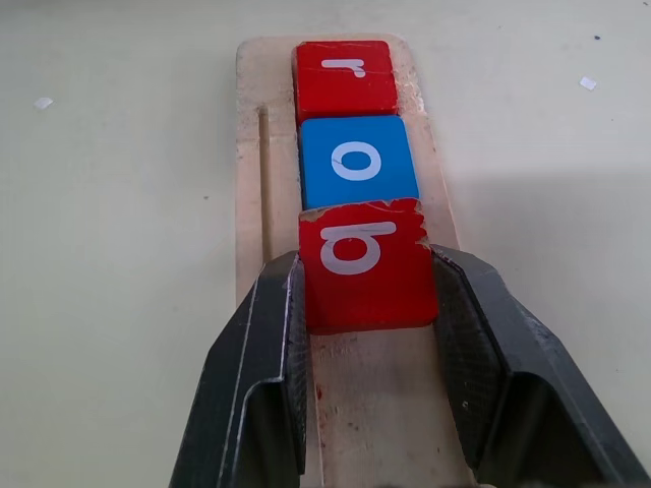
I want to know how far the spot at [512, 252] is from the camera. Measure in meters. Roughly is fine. 0.11 meters
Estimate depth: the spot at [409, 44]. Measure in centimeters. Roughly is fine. 15 centimeters
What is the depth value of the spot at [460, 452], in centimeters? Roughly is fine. 9 centimeters
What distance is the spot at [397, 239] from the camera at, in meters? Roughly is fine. 0.10 meters
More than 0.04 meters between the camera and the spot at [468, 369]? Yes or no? yes
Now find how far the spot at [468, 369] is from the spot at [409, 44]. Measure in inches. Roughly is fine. 5 inches
